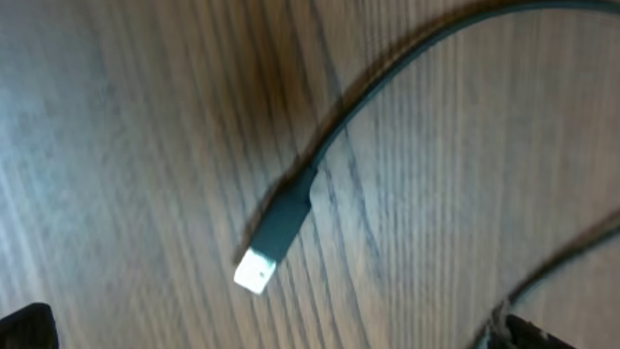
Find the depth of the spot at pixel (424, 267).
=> The depth at the spot at pixel (424, 267) is 7.3 in.
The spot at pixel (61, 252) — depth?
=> From the lens, the spot at pixel (61, 252) is about 6.0 in away.
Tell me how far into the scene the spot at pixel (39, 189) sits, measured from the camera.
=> In camera coordinates, the spot at pixel (39, 189) has a depth of 5.6 in.
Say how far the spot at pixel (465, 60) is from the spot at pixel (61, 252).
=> Between the spot at pixel (465, 60) and the spot at pixel (61, 252), the distance is 6.2 in.
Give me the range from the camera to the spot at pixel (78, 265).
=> From where the picture was taken, the spot at pixel (78, 265) is about 6.1 in away.
